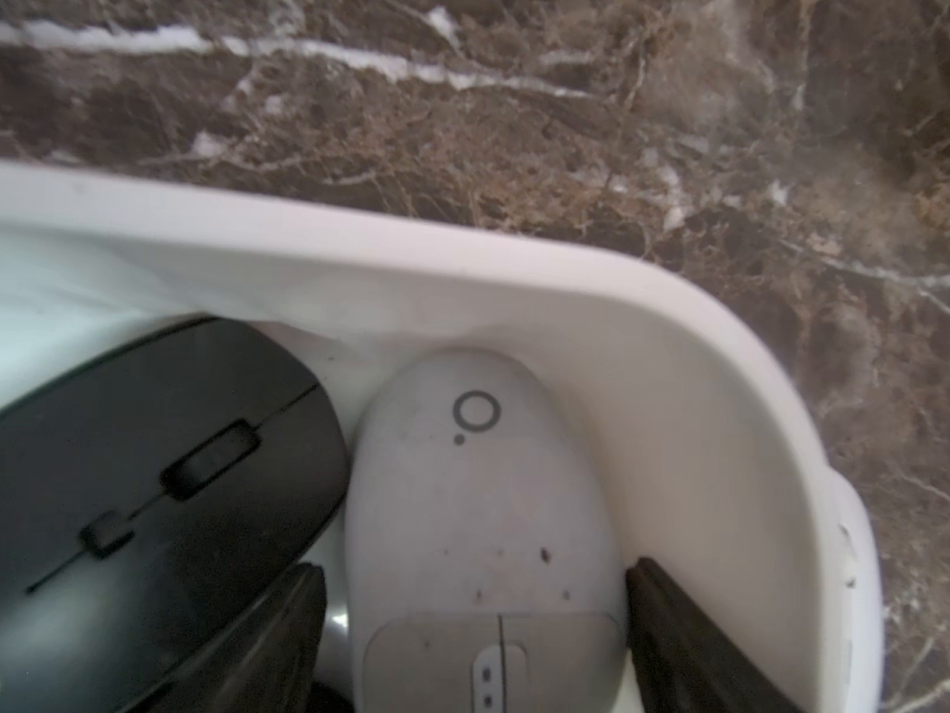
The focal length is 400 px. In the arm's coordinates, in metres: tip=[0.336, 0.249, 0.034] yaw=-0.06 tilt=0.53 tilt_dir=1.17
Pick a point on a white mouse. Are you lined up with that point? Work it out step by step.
White mouse: at (477, 493)
Spot straight below the gripper: (470, 585)
Error right in the image ≈ -0.002 m
Error up in the image ≈ 0.025 m
Image right, in the arm's axes = (cos(yaw), sin(yaw)) = (cos(-0.06), sin(-0.06)) = (0.998, -0.060)
Image up, in the arm's axes = (-sin(yaw), cos(yaw)) = (0.060, 0.998)
Move = error right * image right + error up * image up = -0.002 * (0.998, -0.060) + 0.025 * (0.060, 0.998) = (0.000, 0.025) m
Target = tip + move = (0.336, 0.249) + (0.000, 0.025) = (0.336, 0.274) m
Distance to move = sqrt(0.000^2 + 0.025^2) = 0.025 m
Lined up (within 0.02 m)? 0.025 >= 0.02, so no
